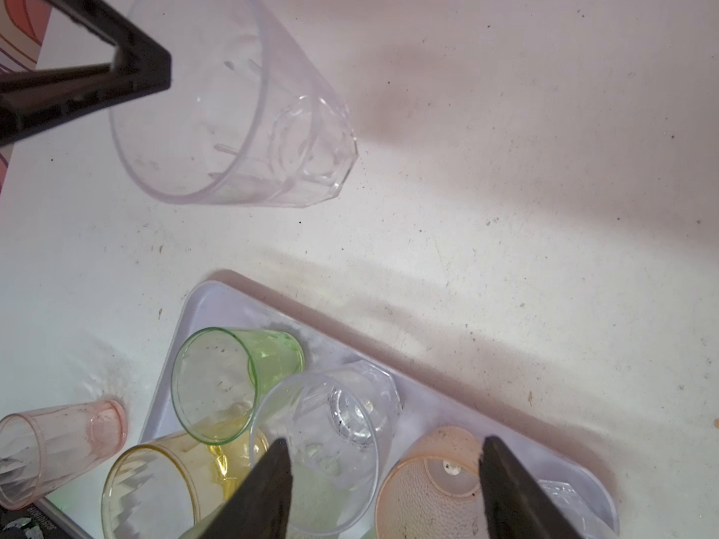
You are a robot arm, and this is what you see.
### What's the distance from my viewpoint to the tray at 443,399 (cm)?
I'd say 25.6 cm.

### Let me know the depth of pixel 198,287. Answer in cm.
It's 34.6 cm away.

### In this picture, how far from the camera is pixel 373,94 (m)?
0.305 m, roughly.

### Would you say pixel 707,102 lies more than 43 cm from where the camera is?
No.

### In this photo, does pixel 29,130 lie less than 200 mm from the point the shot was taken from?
Yes.

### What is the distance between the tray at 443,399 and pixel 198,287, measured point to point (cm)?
Roughly 25.2 cm in a straight line.

